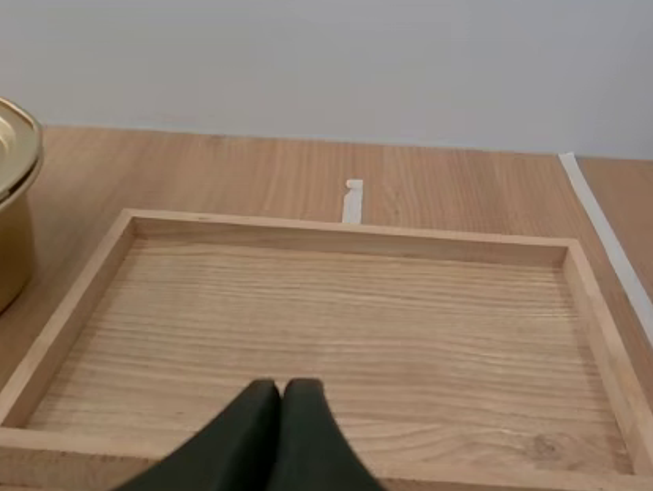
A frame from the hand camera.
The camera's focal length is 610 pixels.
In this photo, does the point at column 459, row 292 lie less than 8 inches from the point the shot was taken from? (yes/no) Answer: No
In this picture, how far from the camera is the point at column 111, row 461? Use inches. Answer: About 8.9 inches
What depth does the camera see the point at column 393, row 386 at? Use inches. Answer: About 10.7 inches
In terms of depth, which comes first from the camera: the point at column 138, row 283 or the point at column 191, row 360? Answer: The point at column 191, row 360
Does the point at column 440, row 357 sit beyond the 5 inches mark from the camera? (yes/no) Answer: Yes
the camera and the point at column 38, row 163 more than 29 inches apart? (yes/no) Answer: No
